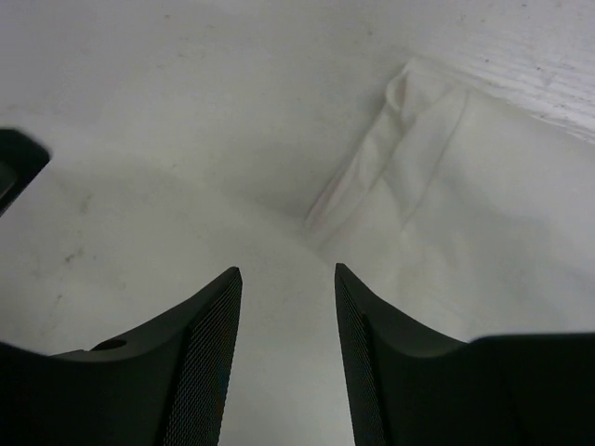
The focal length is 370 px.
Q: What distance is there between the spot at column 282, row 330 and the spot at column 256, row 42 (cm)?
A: 17.2 cm.
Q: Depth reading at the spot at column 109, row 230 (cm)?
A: 25.7 cm.
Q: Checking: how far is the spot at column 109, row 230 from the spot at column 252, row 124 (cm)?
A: 13.1 cm.
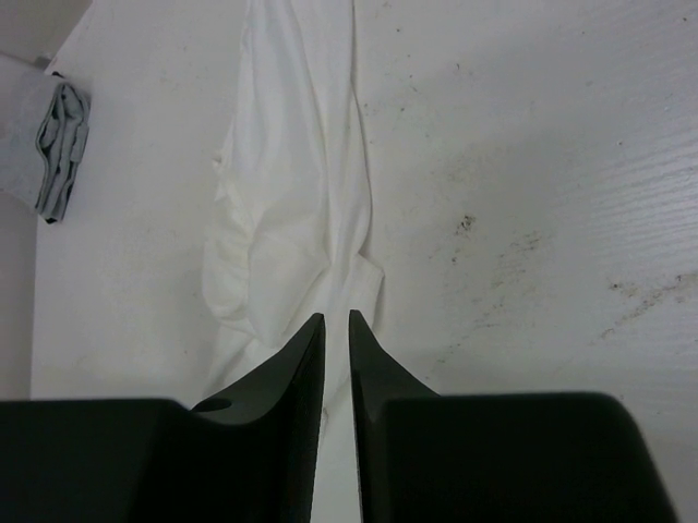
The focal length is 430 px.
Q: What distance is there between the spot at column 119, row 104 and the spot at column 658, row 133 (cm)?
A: 52.2 cm.
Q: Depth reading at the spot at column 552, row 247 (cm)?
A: 17.7 cm.
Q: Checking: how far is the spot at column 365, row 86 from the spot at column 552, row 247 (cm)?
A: 14.3 cm.
